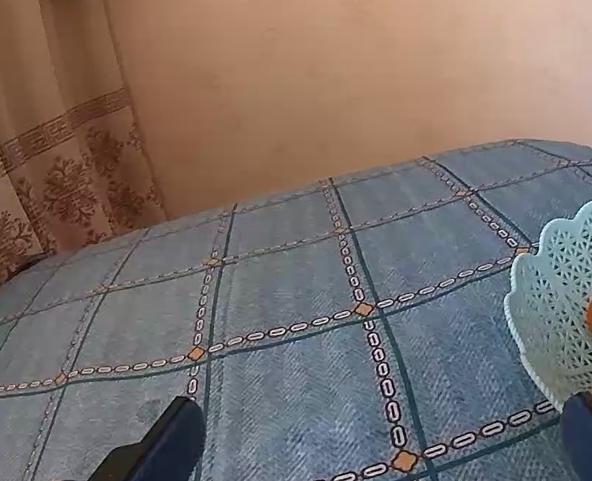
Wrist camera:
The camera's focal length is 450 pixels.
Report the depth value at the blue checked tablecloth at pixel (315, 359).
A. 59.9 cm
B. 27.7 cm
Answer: B
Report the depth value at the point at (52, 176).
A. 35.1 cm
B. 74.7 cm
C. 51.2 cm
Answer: B
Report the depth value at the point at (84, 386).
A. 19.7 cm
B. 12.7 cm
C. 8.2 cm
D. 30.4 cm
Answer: D
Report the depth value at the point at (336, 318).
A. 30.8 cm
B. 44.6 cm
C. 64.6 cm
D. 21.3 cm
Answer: A
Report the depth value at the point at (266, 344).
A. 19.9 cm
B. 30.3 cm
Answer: B
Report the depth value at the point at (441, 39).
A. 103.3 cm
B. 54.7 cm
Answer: A
